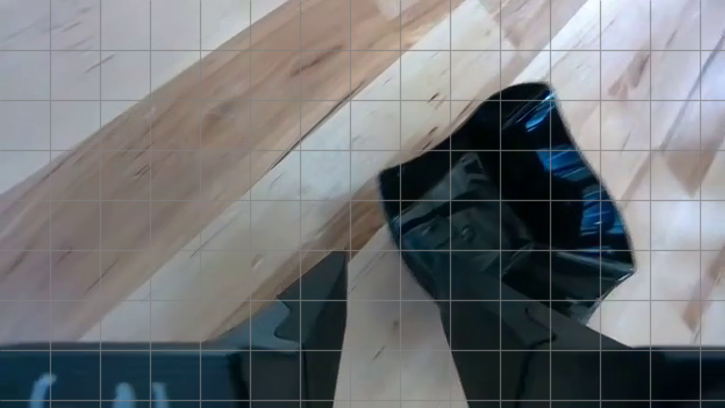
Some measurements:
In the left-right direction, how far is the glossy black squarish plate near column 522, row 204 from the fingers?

4.9 centimeters to the right

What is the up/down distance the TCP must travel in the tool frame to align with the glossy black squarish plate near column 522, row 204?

0.9 centimeters up

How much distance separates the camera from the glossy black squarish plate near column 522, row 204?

~13.8 centimeters

